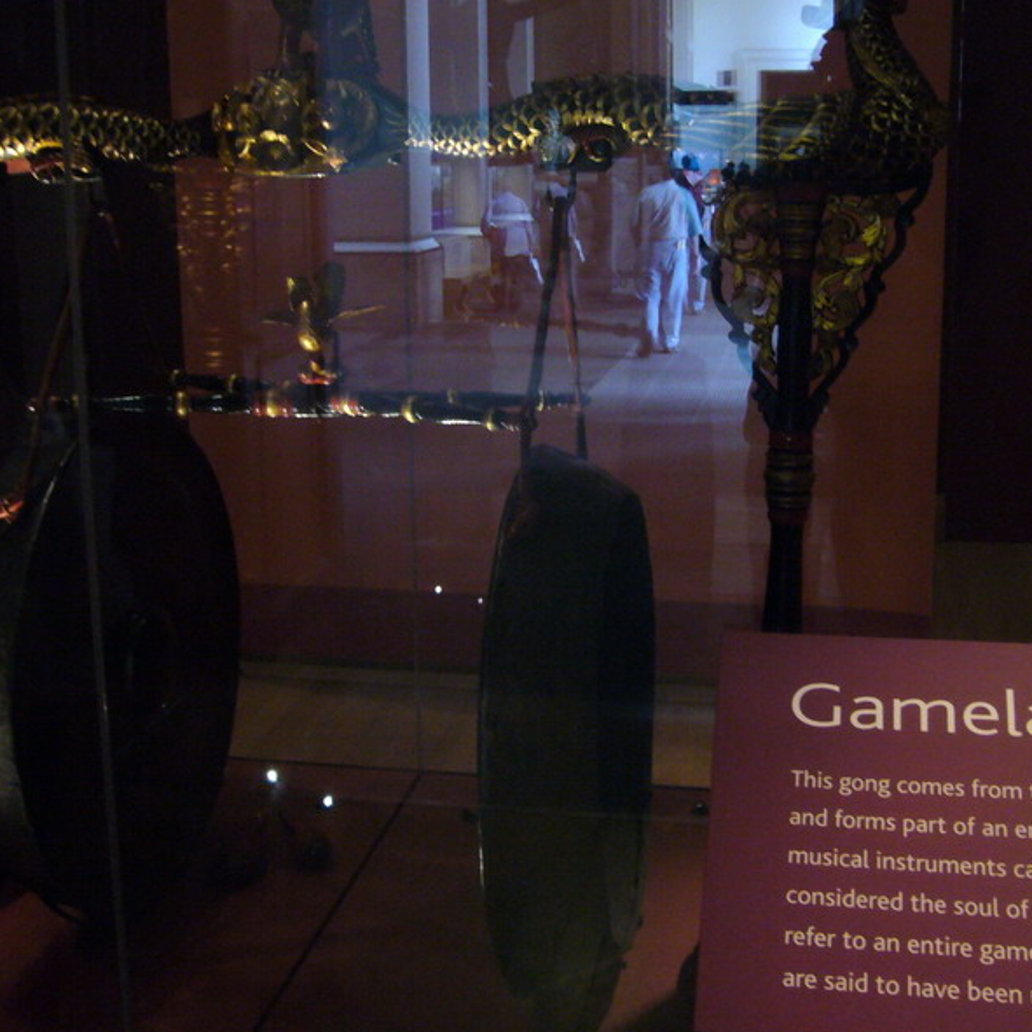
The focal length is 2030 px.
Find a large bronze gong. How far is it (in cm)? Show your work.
Pixel: (67, 667)
Endpoints: (79, 910), (114, 416)
Apparent size = √((114 − 79)² + (910 − 416)²) = 495 px
Real size ≈ 72.9 cm
Depth = focal length × real size / apparent size = 2030 × 72.9 / 495 = 299.0 cm
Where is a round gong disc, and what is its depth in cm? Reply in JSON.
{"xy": [564, 743], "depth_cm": 280.1}
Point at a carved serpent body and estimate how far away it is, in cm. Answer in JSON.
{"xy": [383, 119], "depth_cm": 279.6}
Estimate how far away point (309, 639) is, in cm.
359.3
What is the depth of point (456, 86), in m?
2.958
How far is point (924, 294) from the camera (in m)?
3.391
